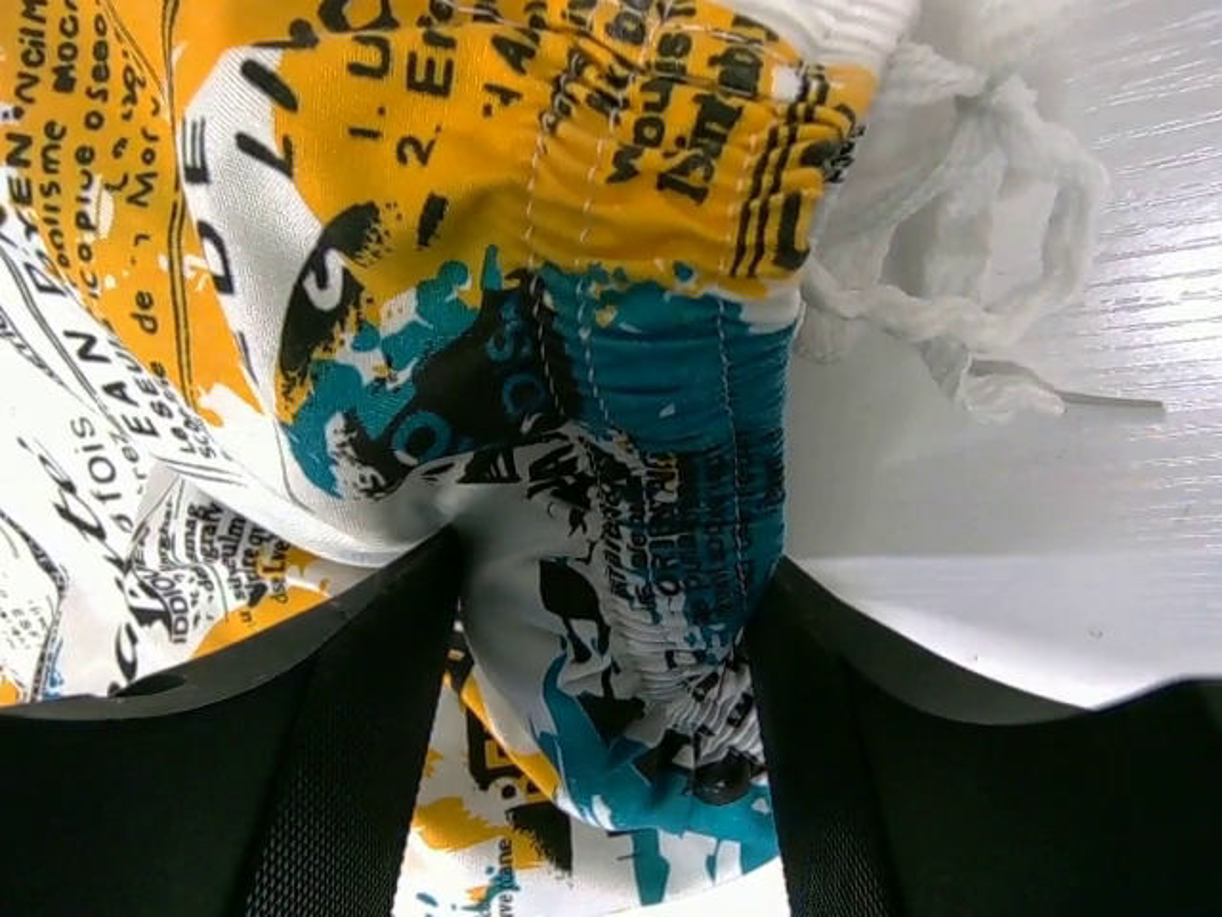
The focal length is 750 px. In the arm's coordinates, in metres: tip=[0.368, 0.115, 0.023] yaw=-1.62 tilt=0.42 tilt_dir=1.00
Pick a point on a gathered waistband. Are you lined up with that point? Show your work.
Gathered waistband: pixel (650, 383)
Where the gripper would land: (598, 549)
Gap right in the image: about 0.019 m
Gap up in the image: about 0.060 m
Image right, in the arm's axes = (cos(yaw), sin(yaw)) = (cos(-1.62), sin(-1.62)) = (-0.049, -0.999)
Image up, in the arm's axes = (-sin(yaw), cos(yaw)) = (0.999, -0.049)
Move = gap right * image right + gap up * image up = 0.019 * (-0.049, -0.999) + 0.060 * (0.999, -0.049) = (0.059, -0.022) m
Goal = tip + move = (0.368, 0.115) + (0.059, -0.022) = (0.427, 0.093) m
Length of the move = sqrt(0.059^2 + (-0.022)^2) = 0.063 m
Lined up (within 0.02 m)? 0.063 >= 0.02, so no
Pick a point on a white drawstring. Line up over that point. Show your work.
White drawstring: pixel (957, 230)
Where the gripper would land: (598, 549)
Gap right in the image: about 0.050 m
Gap up in the image: about 0.070 m
Image right, in the arm's axes = (cos(yaw), sin(yaw)) = (cos(-1.62), sin(-1.62)) = (-0.049, -0.999)
Image up, in the arm's axes = (-sin(yaw), cos(yaw)) = (0.999, -0.049)
Move = gap right * image right + gap up * image up = 0.050 * (-0.049, -0.999) + 0.070 * (0.999, -0.049) = (0.067, -0.053) m
Goal = tip + move = (0.368, 0.115) + (0.067, -0.053) = (0.435, 0.062) m
Length of the move = sqrt(0.067^2 + (-0.053)^2) = 0.085 m
Already lined up (within 0.02 m)? 0.085 >= 0.02, so no
